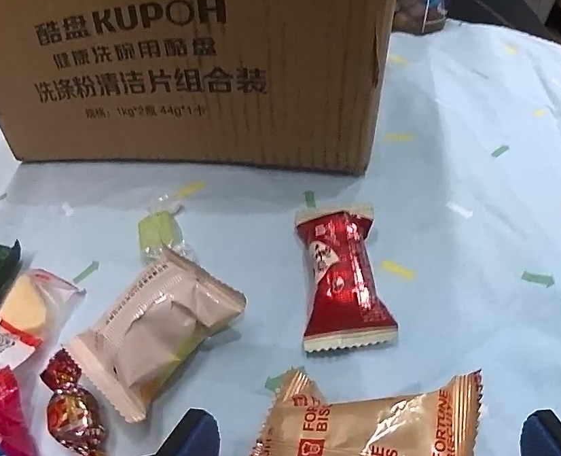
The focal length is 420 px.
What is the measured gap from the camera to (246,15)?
0.496 ft

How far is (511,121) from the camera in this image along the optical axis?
0.786 feet

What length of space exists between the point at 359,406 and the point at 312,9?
13.7 centimetres

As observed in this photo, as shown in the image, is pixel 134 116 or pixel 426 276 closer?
pixel 426 276

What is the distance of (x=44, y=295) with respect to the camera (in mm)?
173

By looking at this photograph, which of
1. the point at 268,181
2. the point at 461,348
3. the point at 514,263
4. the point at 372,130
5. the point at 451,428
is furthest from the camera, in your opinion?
the point at 268,181

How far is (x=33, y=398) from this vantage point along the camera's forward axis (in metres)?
0.148

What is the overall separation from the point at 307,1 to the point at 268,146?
0.078m

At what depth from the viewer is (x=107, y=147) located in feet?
0.738

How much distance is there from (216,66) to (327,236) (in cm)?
8.9

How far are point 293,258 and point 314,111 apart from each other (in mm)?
66

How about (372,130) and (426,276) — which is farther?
(372,130)

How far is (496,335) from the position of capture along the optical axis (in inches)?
5.77

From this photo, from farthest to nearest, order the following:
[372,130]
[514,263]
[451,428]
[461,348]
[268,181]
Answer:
[268,181], [372,130], [514,263], [461,348], [451,428]

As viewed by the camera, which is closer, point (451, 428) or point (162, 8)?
point (451, 428)

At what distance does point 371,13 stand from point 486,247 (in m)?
0.115

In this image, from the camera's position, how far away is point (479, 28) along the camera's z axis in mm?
335

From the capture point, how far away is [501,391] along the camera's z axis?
0.132 m

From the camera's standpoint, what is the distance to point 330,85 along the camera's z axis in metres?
0.170

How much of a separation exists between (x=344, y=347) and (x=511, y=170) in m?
0.143

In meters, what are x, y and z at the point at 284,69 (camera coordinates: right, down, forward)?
(-0.001, -0.067, 0.168)

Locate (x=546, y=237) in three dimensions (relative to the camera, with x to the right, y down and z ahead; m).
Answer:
(0.129, 0.001, 0.176)

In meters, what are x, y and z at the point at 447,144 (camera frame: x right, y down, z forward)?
(0.093, -0.050, 0.223)
